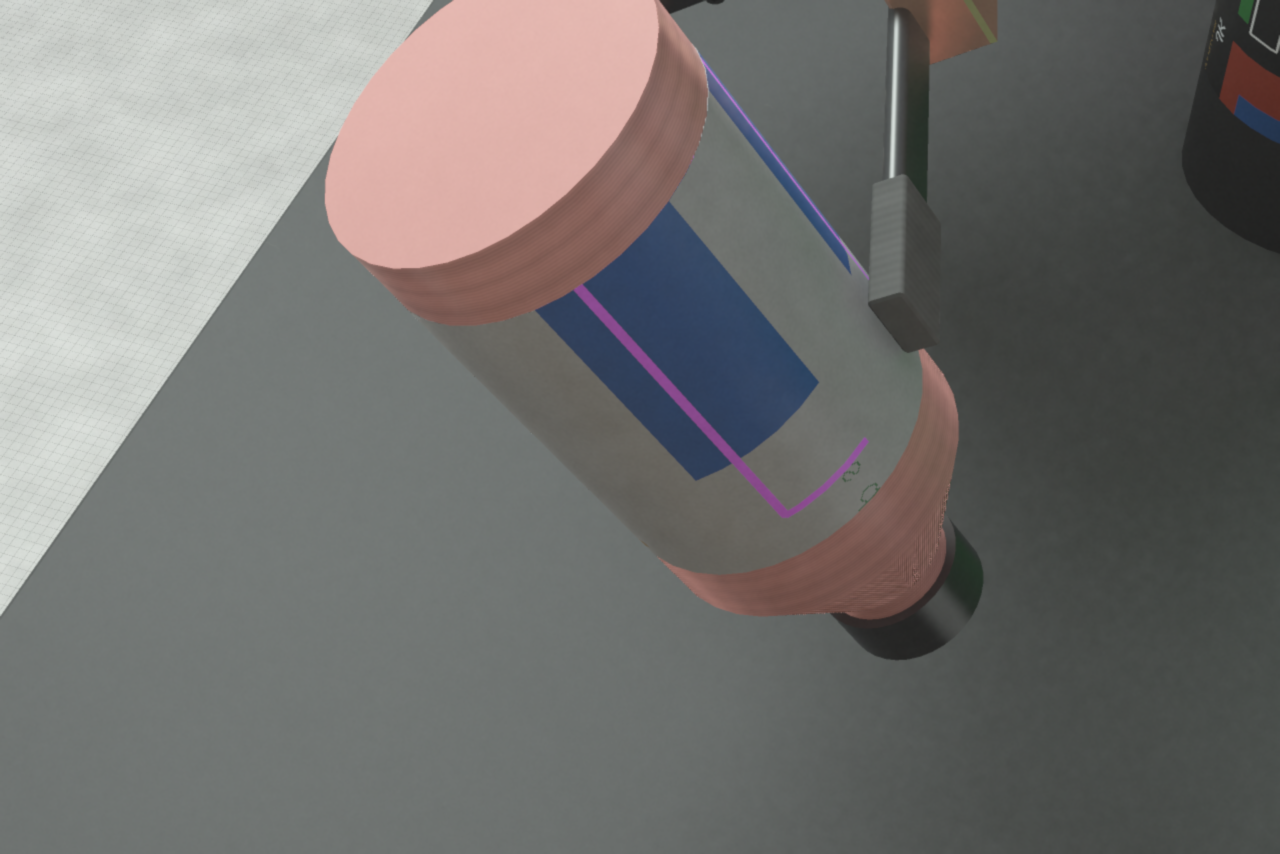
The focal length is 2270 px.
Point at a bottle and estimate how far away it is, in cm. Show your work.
Pixel: (660, 310)
Edge pixels: (558, 459), (814, 204)
Apparent span = √((814 - 558)² + (459 - 204)²) = 361 px
Real span ≈ 6.0 cm
Depth = focal length × real span / apparent span = 2270 × 6.0 / 361 = 37.7 cm
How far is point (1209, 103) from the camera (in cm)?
69.9
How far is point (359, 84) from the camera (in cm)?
195.9
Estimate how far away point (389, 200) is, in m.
0.352
